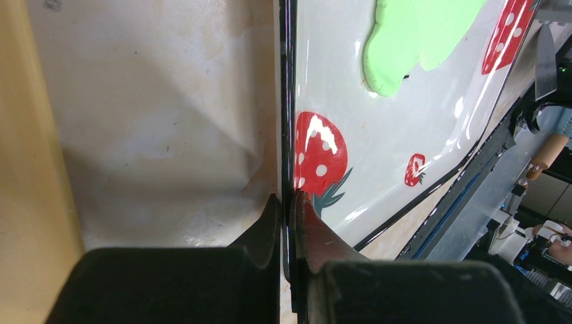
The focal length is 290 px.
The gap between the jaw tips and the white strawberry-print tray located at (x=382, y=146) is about 3.4 inches.
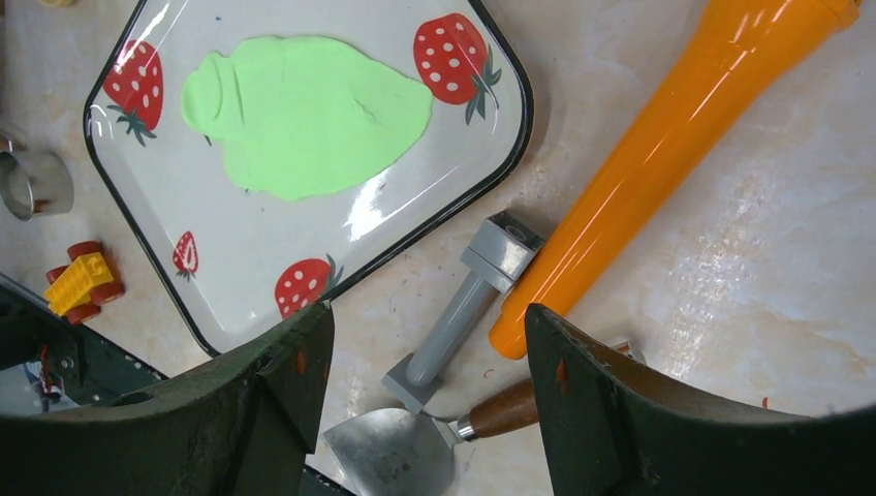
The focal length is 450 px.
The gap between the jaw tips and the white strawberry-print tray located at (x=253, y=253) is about 10.1 inches.
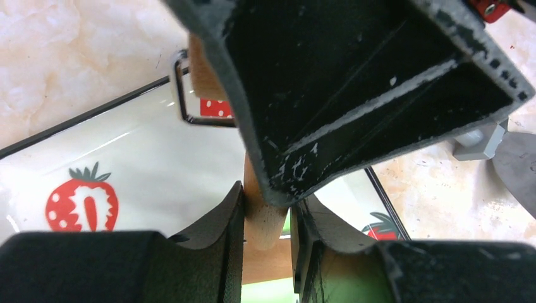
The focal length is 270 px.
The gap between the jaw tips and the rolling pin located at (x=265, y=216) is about 0.9 inches.
